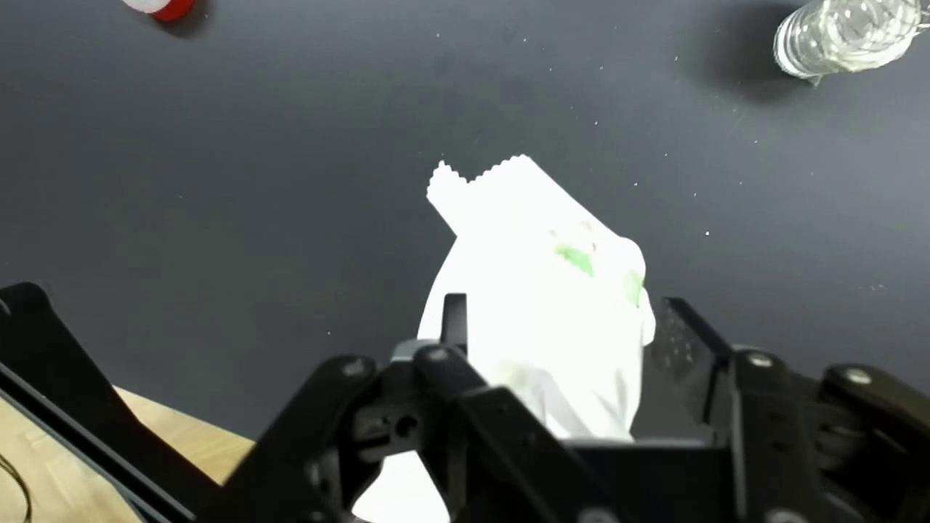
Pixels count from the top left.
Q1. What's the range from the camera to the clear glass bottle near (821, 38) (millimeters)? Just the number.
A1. 320

